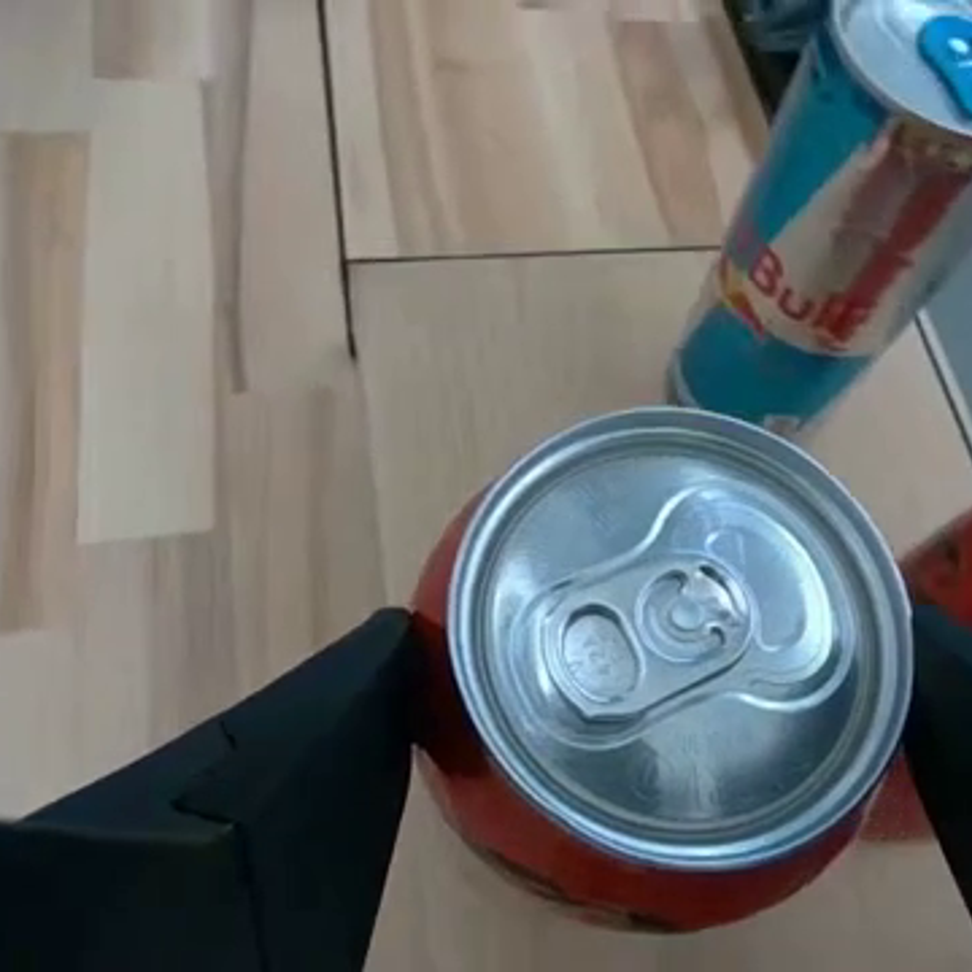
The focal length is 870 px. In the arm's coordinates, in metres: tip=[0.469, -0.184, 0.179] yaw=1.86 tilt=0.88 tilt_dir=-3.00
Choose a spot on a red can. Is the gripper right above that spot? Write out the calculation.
Red can: pixel (657, 635)
Going straight down, the gripper lands at: (667, 639)
Offset right in the picture ~ -0.006 m
Offset up in the picture ~ -0.005 m
Picture right, in the arm's axes = (cos(yaw), sin(yaw)) = (cos(1.86), sin(1.86)) = (-0.285, 0.958)
Picture up, in the arm's axes = (-sin(yaw), cos(yaw)) = (-0.958, -0.285)
Move = offset right * picture right + offset up * picture up = -0.006 * (-0.285, 0.958) + (-0.005) * (-0.958, -0.285) = (0.006, -0.004) m
New position = tip + move = (0.469, -0.184) + (0.006, -0.004) = (0.475, -0.188) m
Distance to move = sqrt(0.006**2 + (-0.004)**2) = 0.007 m
Lined up (within 0.02 m)? 0.007 < 0.02, so yes
